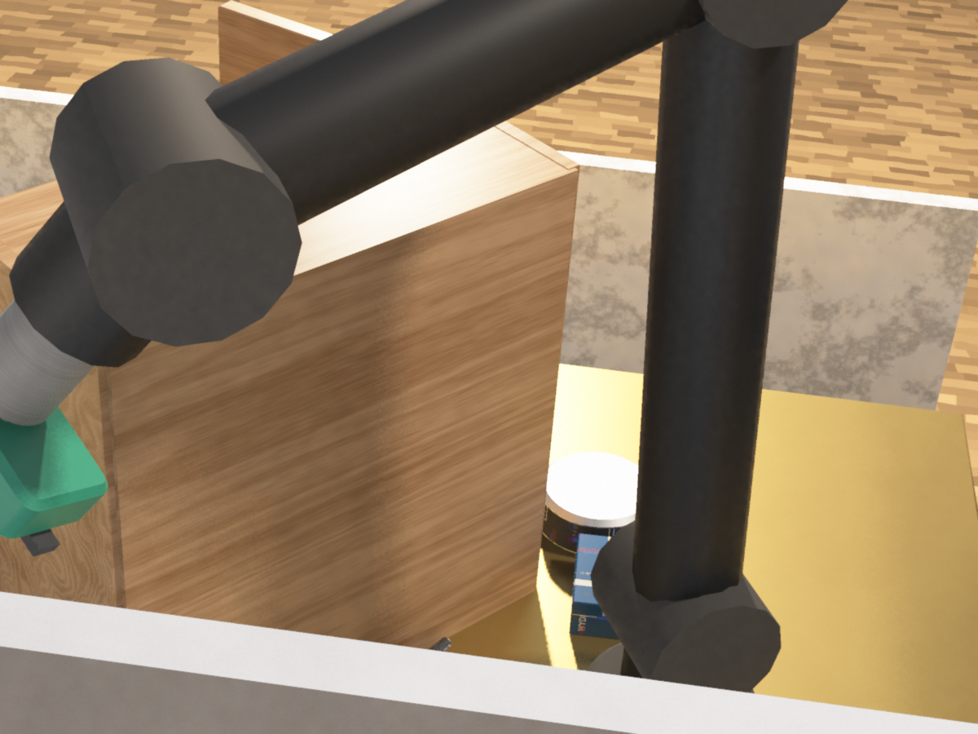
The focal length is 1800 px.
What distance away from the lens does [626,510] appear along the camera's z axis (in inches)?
49.71

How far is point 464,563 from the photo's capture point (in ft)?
3.83

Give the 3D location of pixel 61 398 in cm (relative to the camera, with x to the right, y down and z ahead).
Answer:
(-18.3, 1.3, 77.4)

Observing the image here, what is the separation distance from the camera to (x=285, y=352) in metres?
0.96

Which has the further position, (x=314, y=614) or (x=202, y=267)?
(x=314, y=614)

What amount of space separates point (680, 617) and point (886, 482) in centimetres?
39.7

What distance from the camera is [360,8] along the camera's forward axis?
4149 mm

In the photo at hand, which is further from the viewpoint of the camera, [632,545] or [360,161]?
[632,545]

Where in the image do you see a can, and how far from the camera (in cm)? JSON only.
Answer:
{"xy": [588, 497], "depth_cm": 127.3}

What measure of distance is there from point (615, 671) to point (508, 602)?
120 mm

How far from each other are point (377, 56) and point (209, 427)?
28.9 centimetres

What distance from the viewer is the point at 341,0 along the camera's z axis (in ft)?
13.71

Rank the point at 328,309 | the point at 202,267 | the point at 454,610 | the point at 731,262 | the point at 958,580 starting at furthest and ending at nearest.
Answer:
the point at 958,580 > the point at 454,610 > the point at 328,309 > the point at 731,262 > the point at 202,267

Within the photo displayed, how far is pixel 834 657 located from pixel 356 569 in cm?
33.8

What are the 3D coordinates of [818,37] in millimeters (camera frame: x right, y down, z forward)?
(763, -761, 4175)

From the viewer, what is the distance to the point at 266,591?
1048 mm

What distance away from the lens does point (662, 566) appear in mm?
1023

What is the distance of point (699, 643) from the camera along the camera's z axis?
1029 mm
